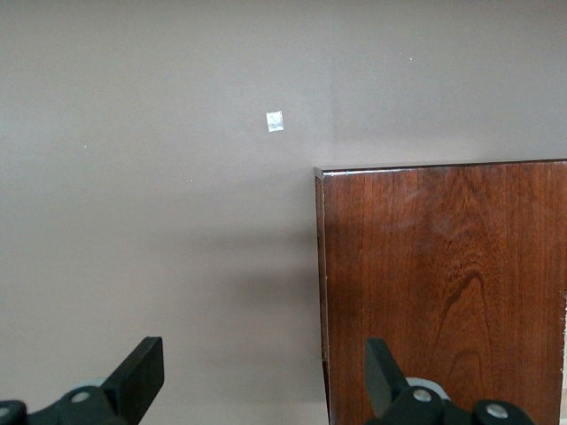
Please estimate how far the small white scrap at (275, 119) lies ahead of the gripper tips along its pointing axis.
~39.5 centimeters

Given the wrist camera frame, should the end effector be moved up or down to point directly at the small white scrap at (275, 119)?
up

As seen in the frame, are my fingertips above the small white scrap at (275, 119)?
no

